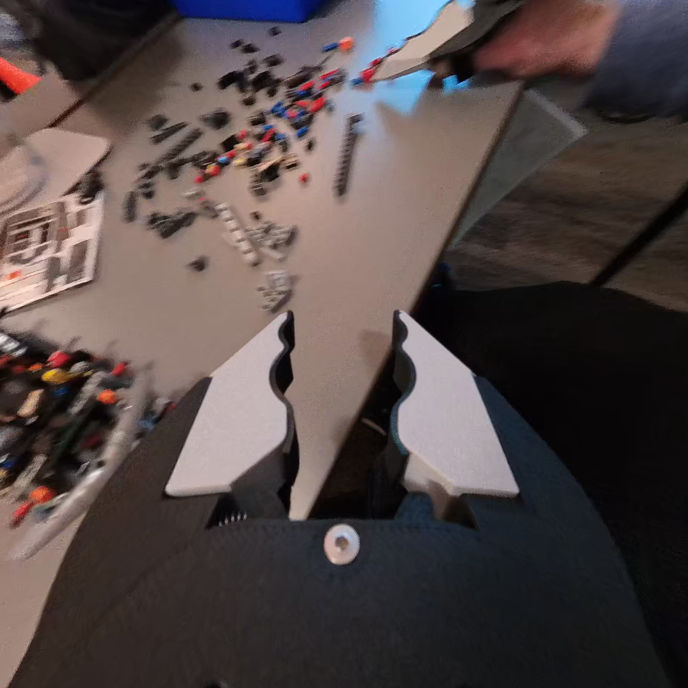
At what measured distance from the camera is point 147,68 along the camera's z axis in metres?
0.44

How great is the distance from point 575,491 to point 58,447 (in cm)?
26.0

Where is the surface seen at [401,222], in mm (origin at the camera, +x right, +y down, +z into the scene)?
(49, -102, 244)

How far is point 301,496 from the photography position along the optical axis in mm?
174

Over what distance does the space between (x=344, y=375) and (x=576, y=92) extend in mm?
1287

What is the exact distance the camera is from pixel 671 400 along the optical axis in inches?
8.30

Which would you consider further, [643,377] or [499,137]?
[499,137]

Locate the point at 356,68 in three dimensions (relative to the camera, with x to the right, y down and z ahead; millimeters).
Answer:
(14, -331, 347)

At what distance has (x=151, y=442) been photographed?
71mm

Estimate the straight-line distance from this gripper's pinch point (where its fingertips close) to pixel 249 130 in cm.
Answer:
31.4

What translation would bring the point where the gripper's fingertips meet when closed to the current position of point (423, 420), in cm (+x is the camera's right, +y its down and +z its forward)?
(2.1, 3.6, -7.5)

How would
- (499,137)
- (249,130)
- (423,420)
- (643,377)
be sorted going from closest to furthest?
(423,420) → (643,377) → (499,137) → (249,130)

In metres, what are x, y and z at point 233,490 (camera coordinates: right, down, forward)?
(-0.024, 0.032, 0.062)

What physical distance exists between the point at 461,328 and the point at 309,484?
0.23 metres

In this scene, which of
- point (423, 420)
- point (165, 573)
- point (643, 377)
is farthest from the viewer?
point (643, 377)

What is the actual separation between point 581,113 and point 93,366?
1.94 metres

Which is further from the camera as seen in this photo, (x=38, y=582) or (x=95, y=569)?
(x=38, y=582)

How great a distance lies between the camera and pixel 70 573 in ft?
0.16

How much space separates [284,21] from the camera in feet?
1.40

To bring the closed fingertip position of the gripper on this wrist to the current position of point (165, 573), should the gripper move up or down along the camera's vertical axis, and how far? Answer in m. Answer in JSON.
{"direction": "down", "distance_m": 0.052}

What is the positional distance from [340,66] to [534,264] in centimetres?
97.1

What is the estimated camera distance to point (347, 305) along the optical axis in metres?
0.22

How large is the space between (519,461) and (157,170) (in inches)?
16.87

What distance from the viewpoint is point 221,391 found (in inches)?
3.40

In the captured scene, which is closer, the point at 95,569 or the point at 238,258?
the point at 95,569

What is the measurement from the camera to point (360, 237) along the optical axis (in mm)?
245

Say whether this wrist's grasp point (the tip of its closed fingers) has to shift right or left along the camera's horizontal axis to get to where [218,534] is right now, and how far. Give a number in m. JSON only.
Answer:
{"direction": "left", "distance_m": 0.022}
